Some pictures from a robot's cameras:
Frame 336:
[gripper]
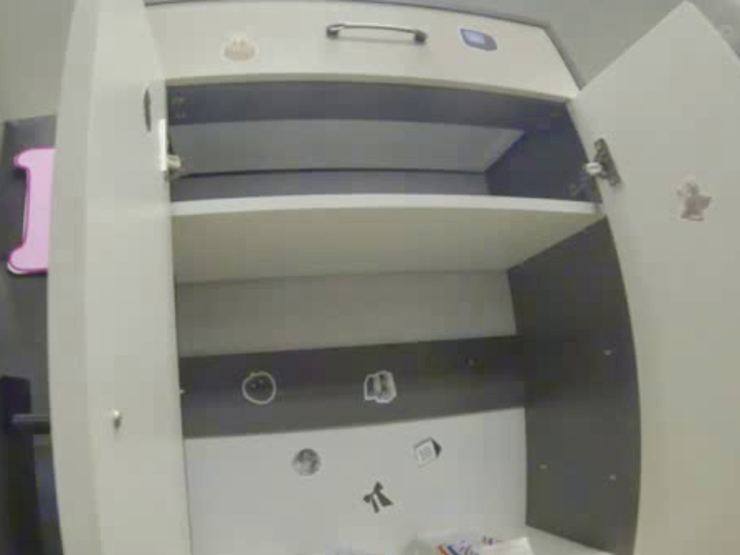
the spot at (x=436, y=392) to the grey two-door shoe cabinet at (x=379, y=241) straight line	0.298 metres
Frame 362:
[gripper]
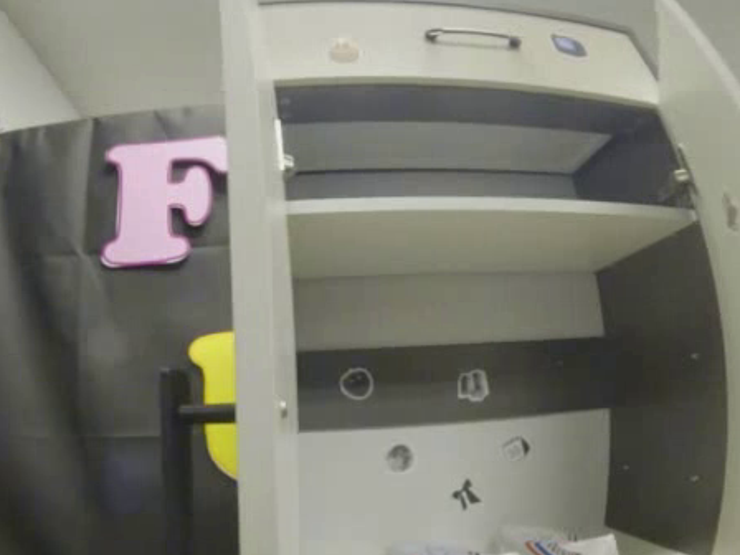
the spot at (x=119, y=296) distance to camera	1.025 metres
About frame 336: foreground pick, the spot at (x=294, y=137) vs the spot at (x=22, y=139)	the spot at (x=294, y=137)
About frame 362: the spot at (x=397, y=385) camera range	0.765 metres
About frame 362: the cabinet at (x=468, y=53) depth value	0.594 metres
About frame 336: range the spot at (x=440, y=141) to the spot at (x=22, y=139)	1.063 metres
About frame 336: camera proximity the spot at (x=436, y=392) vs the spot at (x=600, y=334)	the spot at (x=600, y=334)
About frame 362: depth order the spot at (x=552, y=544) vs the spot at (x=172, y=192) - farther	the spot at (x=172, y=192)
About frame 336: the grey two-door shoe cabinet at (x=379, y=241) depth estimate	0.666 metres
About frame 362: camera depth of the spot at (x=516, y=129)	0.710 metres
